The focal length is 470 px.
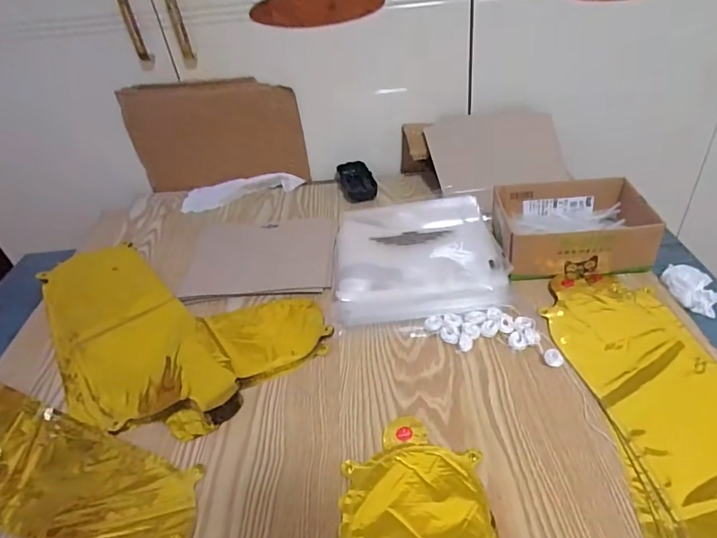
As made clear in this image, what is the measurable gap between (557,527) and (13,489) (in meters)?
0.476

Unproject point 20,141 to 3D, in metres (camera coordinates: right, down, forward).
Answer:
(-0.688, -0.261, 1.032)

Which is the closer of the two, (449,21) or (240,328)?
(240,328)

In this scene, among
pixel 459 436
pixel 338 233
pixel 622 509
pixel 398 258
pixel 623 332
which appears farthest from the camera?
pixel 338 233

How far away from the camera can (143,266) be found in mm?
714

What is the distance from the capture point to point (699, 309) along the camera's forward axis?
53.1cm

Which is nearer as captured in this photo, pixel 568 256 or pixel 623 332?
pixel 623 332

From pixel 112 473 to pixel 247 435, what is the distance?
12.0 cm

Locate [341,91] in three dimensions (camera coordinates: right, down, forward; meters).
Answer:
(-0.026, -0.295, 0.795)

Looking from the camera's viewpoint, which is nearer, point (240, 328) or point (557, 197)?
point (240, 328)

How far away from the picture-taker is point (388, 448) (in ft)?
1.417

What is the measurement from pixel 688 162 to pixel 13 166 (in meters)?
1.357

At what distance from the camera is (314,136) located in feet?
2.748

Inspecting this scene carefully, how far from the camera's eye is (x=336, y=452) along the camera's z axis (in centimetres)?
43.9

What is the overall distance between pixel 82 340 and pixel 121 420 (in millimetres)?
163

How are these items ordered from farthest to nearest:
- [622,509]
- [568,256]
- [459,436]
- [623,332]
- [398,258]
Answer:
[398,258], [568,256], [623,332], [459,436], [622,509]

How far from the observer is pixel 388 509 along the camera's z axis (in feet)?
1.280

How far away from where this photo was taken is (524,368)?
1.593 feet

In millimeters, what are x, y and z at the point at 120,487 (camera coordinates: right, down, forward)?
(-209, 194, 437)

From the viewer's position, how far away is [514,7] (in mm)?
733

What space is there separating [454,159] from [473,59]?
0.168 meters

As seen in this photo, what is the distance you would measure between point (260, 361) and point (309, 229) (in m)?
0.272

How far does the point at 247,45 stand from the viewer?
0.759 meters
